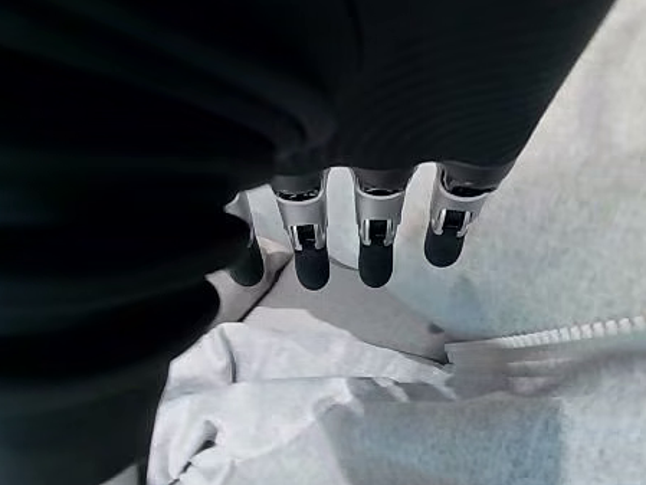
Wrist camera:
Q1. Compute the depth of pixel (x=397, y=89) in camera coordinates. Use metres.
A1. It's 0.071 metres away.

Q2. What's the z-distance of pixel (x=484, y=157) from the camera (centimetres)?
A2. The camera is 9.2 centimetres from pixel (x=484, y=157).

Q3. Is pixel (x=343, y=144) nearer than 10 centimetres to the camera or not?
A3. yes

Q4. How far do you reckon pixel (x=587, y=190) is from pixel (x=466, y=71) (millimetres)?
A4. Best guess: 95 millimetres.

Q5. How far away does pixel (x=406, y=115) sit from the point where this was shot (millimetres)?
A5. Roughly 77 millimetres.

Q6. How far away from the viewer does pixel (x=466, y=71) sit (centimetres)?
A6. Somewhere near 6.8 centimetres.

